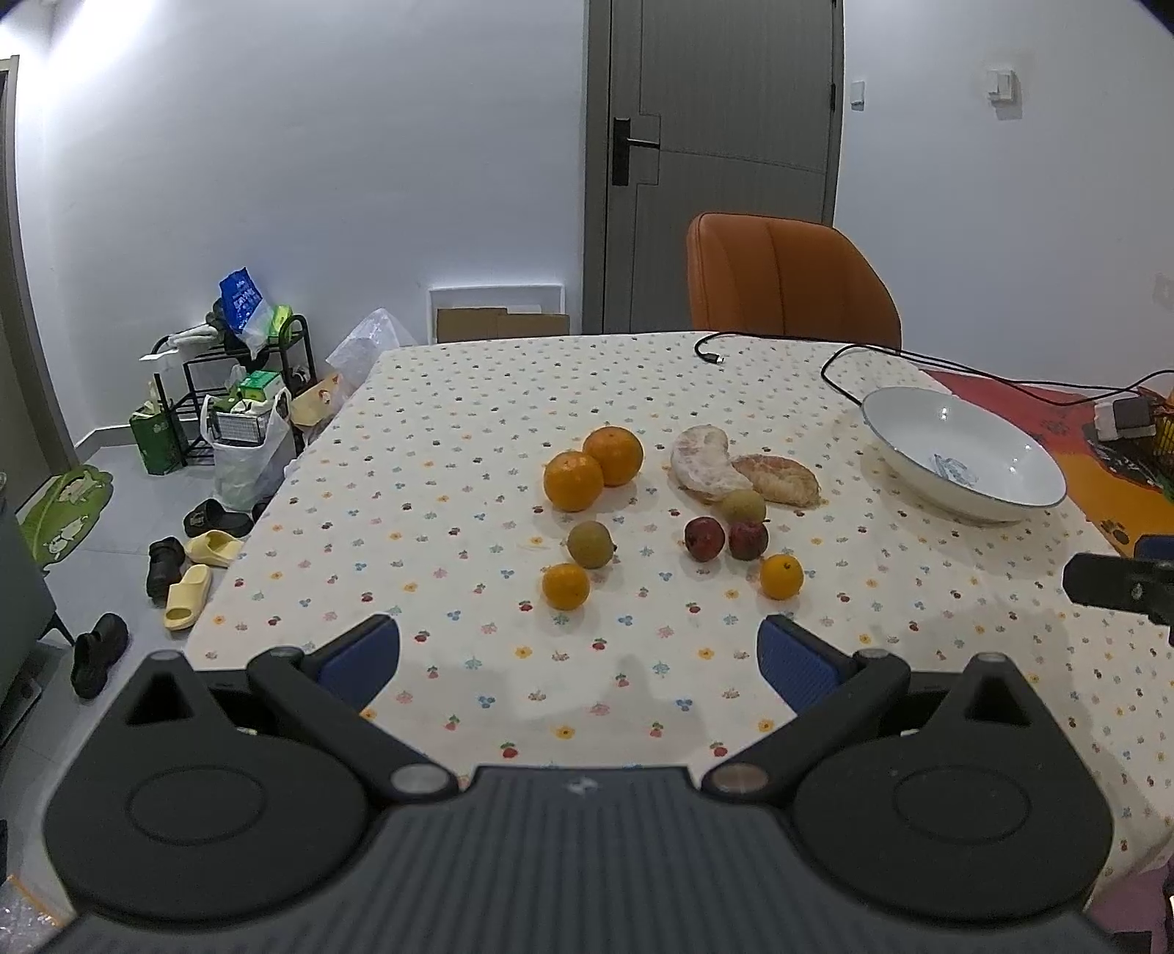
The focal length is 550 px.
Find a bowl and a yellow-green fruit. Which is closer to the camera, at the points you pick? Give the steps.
Bowl: pixel (955, 452), depth ≈ 42.9 cm
Yellow-green fruit: pixel (588, 544), depth ≈ 30.1 cm
Comparison: 30.1 < 42.9
Closer to the camera: yellow-green fruit
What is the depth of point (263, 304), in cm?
158.6
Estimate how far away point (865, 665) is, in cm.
8.8
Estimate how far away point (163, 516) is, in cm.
152.2
